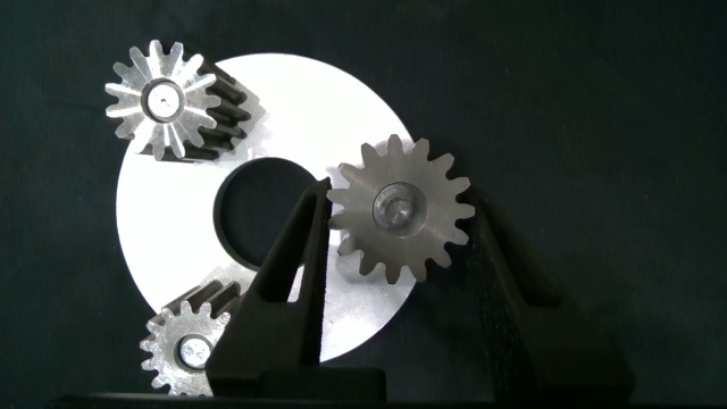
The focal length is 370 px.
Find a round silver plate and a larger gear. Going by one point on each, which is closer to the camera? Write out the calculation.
Round silver plate: at (326, 115), depth ≈ 15.2 cm
Larger gear: at (180, 97), depth ≈ 12.7 cm
Depths: 12.7 < 15.2
Closer to the camera: larger gear
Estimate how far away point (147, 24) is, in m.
0.160
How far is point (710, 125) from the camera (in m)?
0.160
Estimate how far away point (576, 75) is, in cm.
15.9
